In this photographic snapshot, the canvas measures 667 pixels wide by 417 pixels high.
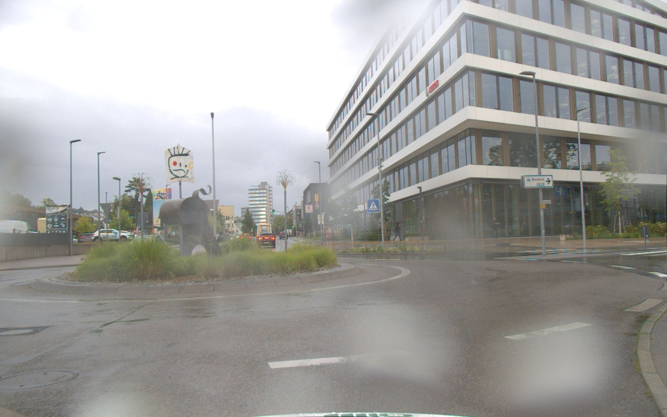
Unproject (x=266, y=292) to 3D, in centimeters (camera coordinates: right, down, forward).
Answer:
(-160, 184, 1234)

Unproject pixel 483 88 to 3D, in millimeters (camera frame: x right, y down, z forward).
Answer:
(12212, -9425, 47402)

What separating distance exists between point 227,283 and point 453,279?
18.9ft

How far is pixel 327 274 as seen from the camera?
49.7ft

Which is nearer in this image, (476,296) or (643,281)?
(476,296)

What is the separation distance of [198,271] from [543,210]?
44935 mm

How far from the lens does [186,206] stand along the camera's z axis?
61.0 feet

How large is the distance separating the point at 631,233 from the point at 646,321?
3491 centimetres

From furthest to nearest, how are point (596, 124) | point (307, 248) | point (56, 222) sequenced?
point (596, 124), point (56, 222), point (307, 248)

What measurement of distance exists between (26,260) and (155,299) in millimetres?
27425

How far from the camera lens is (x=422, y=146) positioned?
192 ft

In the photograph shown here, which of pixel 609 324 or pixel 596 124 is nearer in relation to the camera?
pixel 609 324

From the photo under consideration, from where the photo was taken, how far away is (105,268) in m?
14.5

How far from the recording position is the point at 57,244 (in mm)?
40707

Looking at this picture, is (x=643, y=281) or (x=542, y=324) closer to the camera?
(x=542, y=324)

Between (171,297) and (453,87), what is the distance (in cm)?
4235

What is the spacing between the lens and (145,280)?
1476 centimetres

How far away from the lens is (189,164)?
725 inches

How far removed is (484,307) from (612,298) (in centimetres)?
245

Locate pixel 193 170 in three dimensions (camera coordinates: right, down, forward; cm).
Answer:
(-477, -108, 1839)

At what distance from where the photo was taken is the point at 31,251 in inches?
1403

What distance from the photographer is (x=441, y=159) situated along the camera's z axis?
57276 millimetres

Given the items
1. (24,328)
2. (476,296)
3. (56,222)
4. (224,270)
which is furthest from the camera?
(56,222)
